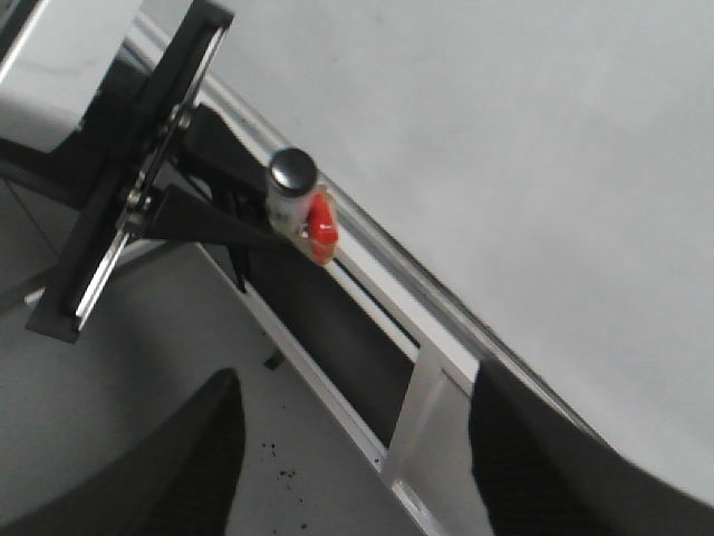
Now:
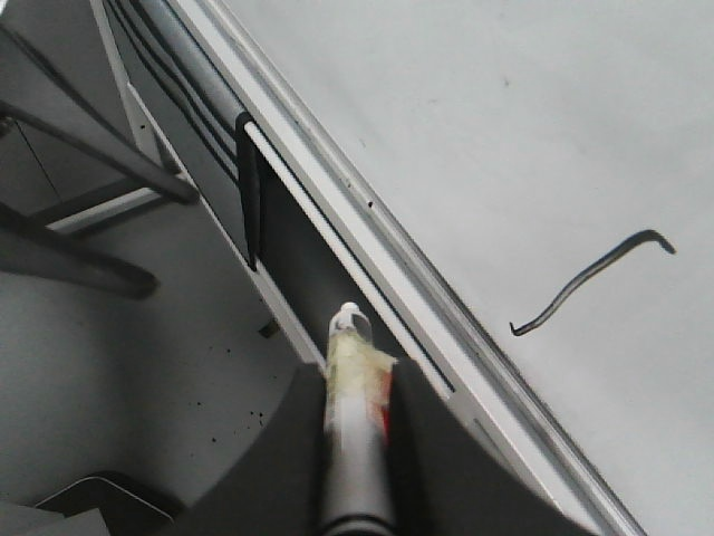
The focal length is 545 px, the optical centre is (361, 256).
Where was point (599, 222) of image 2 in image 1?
[471, 124]
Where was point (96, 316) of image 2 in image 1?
[105, 368]
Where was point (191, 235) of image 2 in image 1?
[191, 279]
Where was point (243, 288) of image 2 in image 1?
[246, 325]
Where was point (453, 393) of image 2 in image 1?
[416, 350]
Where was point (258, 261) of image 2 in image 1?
[246, 282]
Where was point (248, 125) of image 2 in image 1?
hidden
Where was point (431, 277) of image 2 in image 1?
[372, 234]
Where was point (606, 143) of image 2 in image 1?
[457, 48]
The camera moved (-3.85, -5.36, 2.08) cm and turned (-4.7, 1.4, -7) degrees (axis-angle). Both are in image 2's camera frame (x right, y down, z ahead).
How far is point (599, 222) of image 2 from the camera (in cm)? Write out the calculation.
In image 1: (471, 124)
Lens distortion: small
With the camera's turn undone = (471, 124) rotated by (4.7, -1.4, 7) degrees = (478, 91)
Parallax in y = 91 - 222 = -131 px
Pixels from centre = 91 - 256 = -165 px
Depth = (focal length * move down - pixels from centre * move ahead) / parallax = (545 * (-5.36) - (-165) * 2.08) / (-131) = (-2921.2 - (-343.2)) / (-131) = -2578 / (-131) = 19.7 cm
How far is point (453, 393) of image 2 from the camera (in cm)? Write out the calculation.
In image 1: (416, 350)
Lens distortion: small
With the camera's turn undone = (416, 350) rotated by (4.7, -1.4, 7) degrees = (393, 310)
Parallax in y = 310 - 393 = -83 px
Pixels from centre = 310 - 256 = 54 px
Depth = (focal length * move down - pixels from centre * move ahead) / parallax = (545 * (-5.36) - 54 * 2.08) / (-83) = (-2921.2 - 112.32) / (-83) = -3033.52 / (-83) = 36.5 cm
